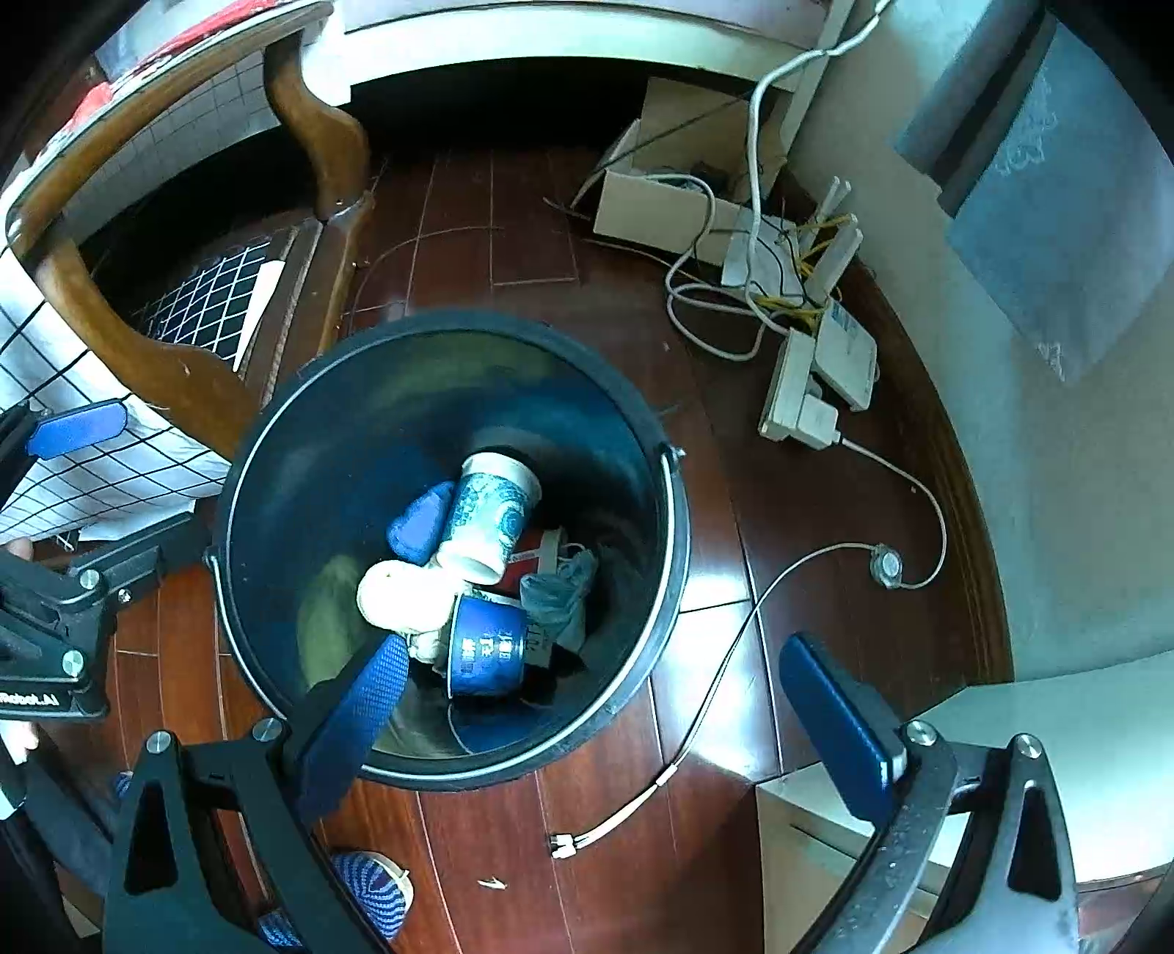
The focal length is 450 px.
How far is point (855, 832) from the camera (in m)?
0.208
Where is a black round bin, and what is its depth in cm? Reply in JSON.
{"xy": [243, 470], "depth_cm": 18.9}
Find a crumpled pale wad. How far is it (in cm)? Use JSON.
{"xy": [396, 591], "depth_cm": 30.3}
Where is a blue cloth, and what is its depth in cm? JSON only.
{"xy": [422, 517], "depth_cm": 33.7}
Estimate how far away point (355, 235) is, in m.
0.464
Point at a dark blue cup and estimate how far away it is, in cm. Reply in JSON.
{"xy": [483, 652], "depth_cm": 28.9}
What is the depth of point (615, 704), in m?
0.168
